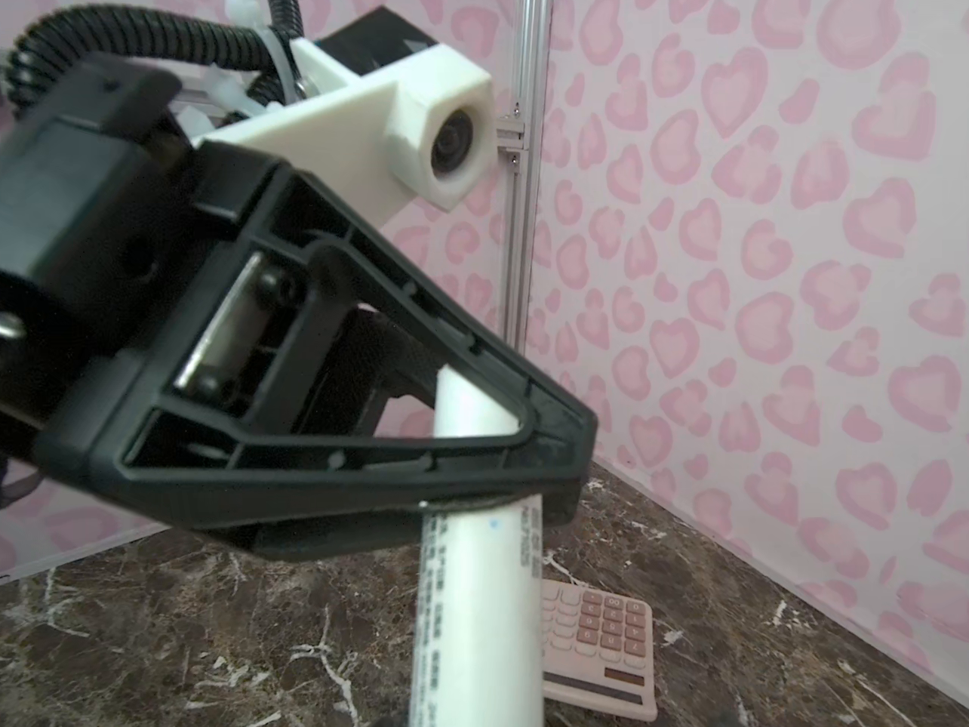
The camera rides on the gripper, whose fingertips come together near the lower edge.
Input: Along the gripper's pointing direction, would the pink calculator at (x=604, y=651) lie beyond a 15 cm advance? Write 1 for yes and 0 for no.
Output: 1
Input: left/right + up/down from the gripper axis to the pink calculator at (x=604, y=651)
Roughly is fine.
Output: 5 cm to the right, then 28 cm down.
